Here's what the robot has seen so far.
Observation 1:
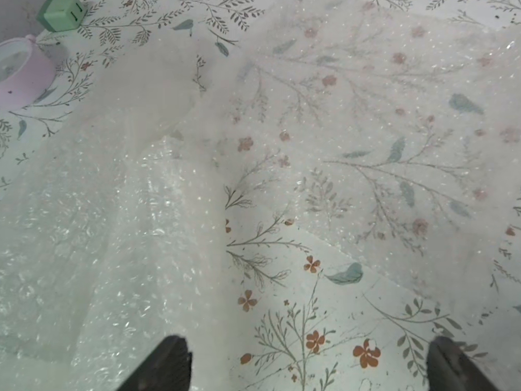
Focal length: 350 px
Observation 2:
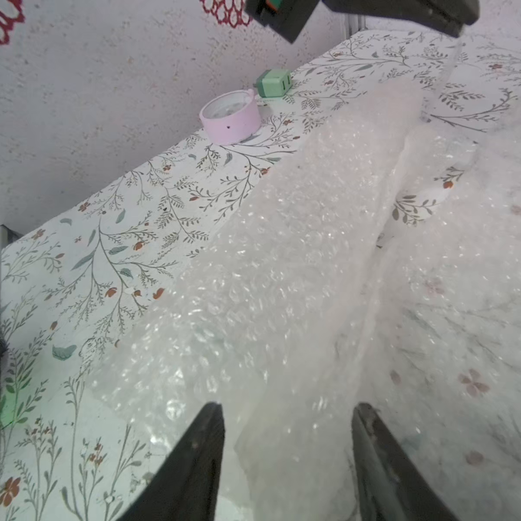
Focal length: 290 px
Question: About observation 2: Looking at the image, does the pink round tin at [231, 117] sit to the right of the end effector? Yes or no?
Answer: No

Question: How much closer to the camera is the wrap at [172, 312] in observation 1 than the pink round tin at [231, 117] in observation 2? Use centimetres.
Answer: 19.4 cm

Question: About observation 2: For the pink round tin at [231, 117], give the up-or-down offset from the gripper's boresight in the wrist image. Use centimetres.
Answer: 6.8 cm up

